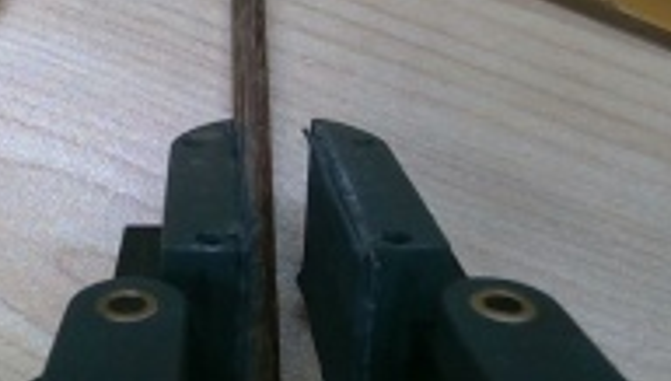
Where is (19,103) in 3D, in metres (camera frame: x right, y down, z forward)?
(-0.054, -0.015, 0.123)

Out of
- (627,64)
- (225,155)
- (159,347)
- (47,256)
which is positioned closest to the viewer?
(159,347)

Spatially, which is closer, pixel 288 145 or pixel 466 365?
pixel 466 365

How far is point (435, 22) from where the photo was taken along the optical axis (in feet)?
0.448

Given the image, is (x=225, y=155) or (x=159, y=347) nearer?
(x=159, y=347)

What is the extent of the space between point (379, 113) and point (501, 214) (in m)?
0.025

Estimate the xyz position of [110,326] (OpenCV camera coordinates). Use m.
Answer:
(-0.020, 0.012, 0.064)

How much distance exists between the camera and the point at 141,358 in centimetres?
6.1

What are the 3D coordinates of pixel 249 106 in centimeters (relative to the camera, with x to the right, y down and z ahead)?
(-1.5, -1.4, 12.6)

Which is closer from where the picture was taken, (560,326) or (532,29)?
(560,326)

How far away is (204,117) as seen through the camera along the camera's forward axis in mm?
126

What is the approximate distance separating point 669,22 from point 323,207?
8.2cm

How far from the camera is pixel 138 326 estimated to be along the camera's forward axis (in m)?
0.065

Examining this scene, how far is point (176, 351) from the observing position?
2.45 inches

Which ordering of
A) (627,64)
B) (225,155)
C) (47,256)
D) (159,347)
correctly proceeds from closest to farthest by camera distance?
(159,347)
(225,155)
(47,256)
(627,64)

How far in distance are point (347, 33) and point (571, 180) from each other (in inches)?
1.72

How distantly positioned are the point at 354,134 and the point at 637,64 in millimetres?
66

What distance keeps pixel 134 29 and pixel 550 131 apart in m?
0.073

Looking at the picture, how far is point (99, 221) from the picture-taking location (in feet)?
0.388

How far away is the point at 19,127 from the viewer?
0.398 ft

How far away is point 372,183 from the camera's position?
86mm

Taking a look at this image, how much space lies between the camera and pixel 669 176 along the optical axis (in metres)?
0.132

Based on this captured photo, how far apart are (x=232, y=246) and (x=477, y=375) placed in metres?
0.025
